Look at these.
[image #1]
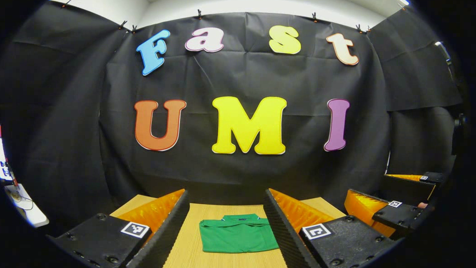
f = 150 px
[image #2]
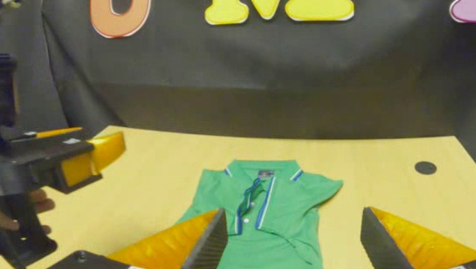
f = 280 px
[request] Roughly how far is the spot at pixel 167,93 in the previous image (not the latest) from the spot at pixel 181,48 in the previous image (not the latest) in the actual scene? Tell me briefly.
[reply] roughly 30.9 centimeters
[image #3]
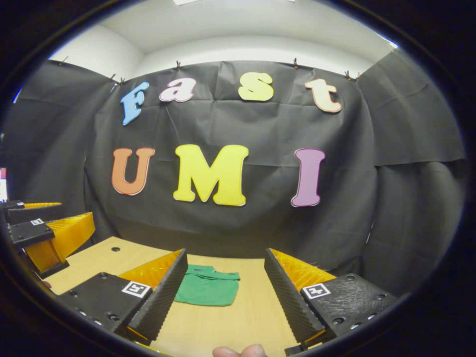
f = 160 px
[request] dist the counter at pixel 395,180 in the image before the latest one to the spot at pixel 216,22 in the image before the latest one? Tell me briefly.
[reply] Best guess: 57.3 centimeters.
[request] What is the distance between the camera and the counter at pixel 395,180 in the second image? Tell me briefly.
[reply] 50.7 centimeters.
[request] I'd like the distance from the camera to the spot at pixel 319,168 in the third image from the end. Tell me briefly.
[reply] Close to 66.4 centimeters.
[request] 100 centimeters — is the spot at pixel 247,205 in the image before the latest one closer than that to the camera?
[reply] yep
